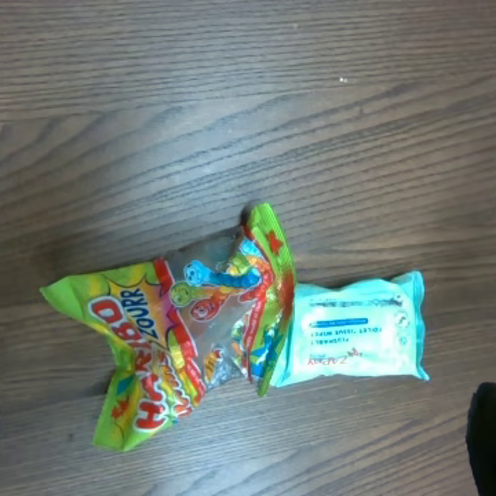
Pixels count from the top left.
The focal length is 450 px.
> What forward advance puts the fingertips level with the packet at (357, 324)? In centimetres, please. Reply in plain English.
20.5 centimeters from the fingertips.
> distance left right from fingers to the packet at (357, 324)? In centimetres, please. Reply in plain English.
About 9.8 centimeters to the right.
